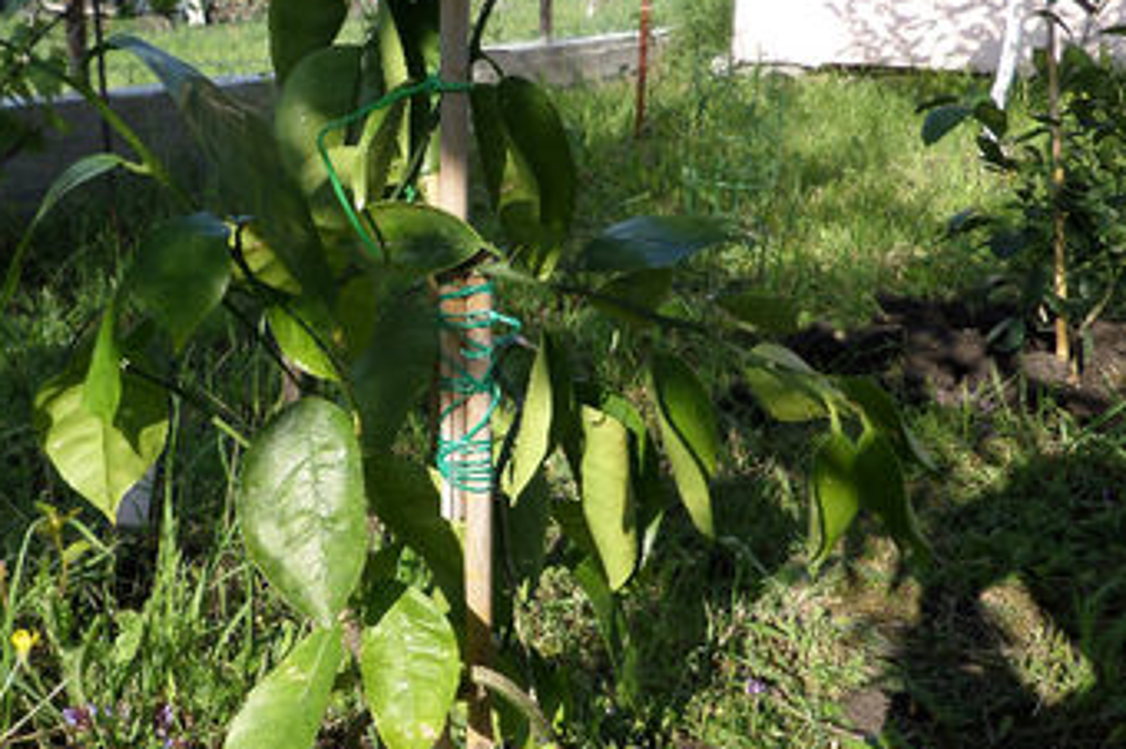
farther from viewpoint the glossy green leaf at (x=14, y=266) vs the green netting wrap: the green netting wrap
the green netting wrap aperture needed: 2.6 cm
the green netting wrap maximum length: 10.1 cm
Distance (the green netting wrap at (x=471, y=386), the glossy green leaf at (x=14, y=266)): 22.8 cm
